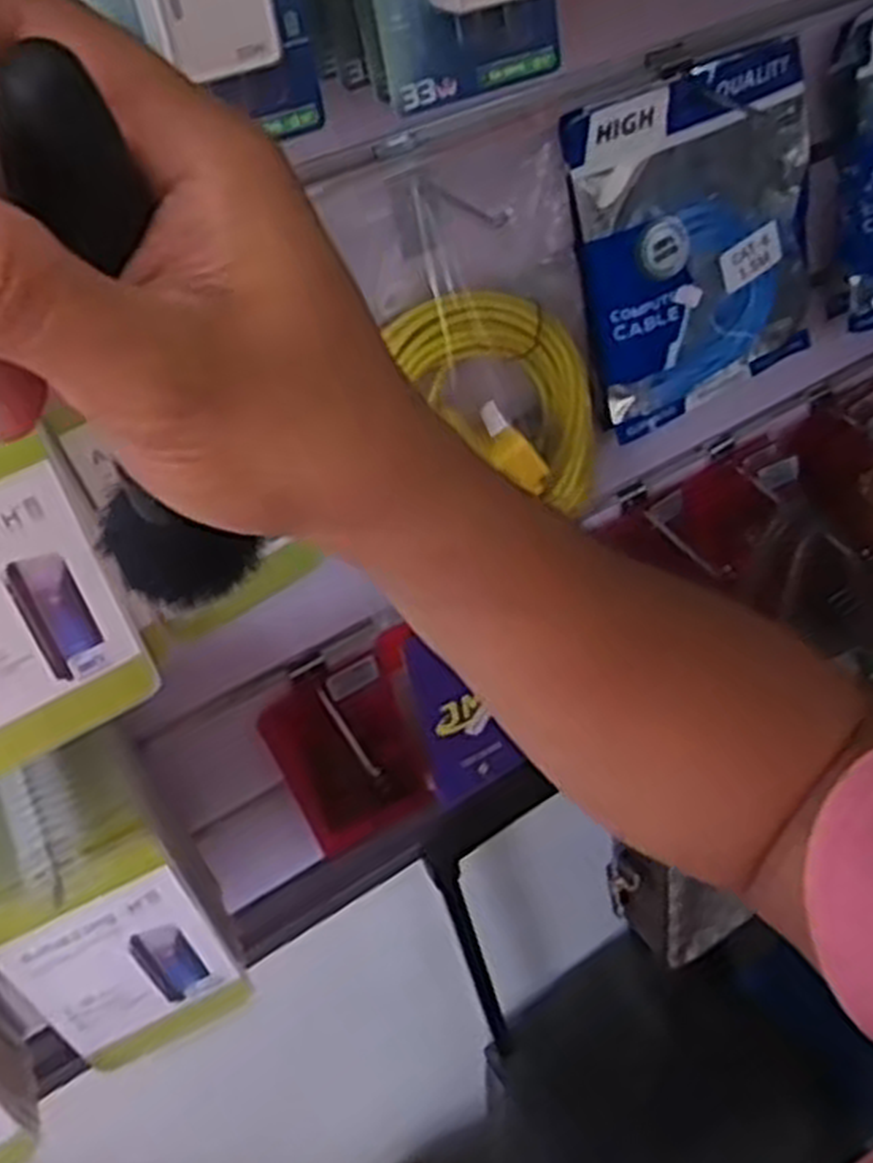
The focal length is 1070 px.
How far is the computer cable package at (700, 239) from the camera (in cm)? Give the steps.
Edges: (796, 38), (619, 441)
Actual span ≈ 28.6 cm
Span in pixels = √((796 - 619)² + (441 - 38)²) = 440 px
Distance from the camera = focal length × actual span / span in pixels = 1070 × 28.6 / 440 = 69.5 cm
